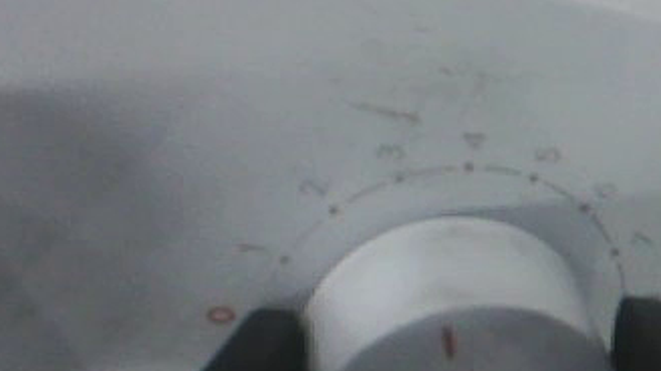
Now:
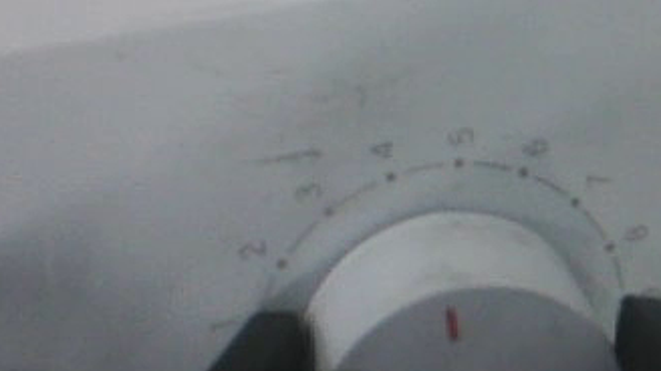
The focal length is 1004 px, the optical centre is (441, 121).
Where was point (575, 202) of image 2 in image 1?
[614, 252]
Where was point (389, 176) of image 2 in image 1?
[468, 166]
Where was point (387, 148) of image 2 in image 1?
[479, 139]
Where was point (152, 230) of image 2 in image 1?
[227, 133]
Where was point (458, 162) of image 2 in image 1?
[533, 177]
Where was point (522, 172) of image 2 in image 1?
[583, 208]
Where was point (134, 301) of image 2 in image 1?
[178, 194]
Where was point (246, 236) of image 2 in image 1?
[313, 173]
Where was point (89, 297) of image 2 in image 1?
[138, 175]
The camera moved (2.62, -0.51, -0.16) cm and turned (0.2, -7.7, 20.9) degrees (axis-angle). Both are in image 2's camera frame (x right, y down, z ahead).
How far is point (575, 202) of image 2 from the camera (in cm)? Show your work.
In image 1: (614, 252)
Lens distortion: small
Corrected for the turn = (614, 252) rotated by (-0.2, 7.7, -20.9) degrees = (792, 162)
Parallax in x = 792 - 575 = 217 px
Pixels from centre = 792 - 441 = 351 px
Depth = (focal length * move right - pixels from centre * move ahead) / parallax = (1004 * 2.62 - 351 * (-0.16)) / 217 = (2630.48 - (-56.16)) / 217 = 2686.64 / 217 = 12.4 cm
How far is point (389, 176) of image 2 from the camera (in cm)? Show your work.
In image 1: (468, 166)
Lens distortion: small
Corrected for the turn = (468, 166) rotated by (-0.2, 7.7, -20.9) degrees = (617, 133)
Parallax in x = 617 - 389 = 228 px
Pixels from centre = 617 - 441 = 176 px
Depth = (focal length * move right - pixels from centre * move ahead) / parallax = (1004 * 2.62 - 176 * (-0.16)) / 228 = (2630.48 - (-28.16)) / 228 = 2658.64 / 228 = 11.7 cm
